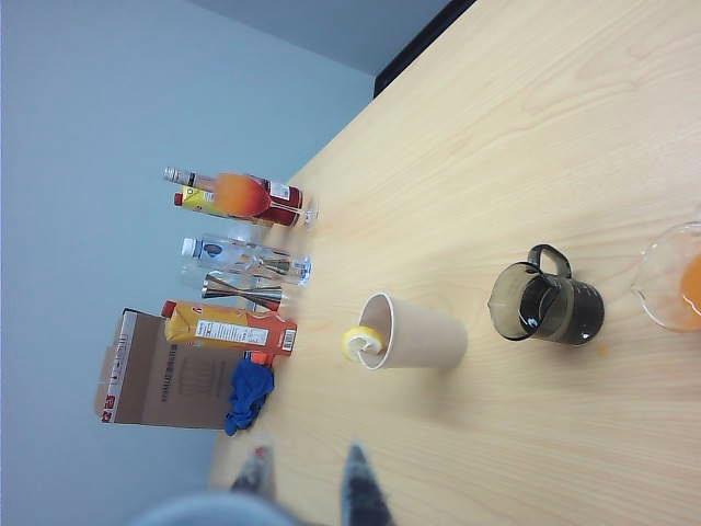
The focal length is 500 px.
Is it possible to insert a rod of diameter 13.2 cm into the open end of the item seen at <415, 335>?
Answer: No
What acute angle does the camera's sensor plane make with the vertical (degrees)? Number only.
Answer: 24
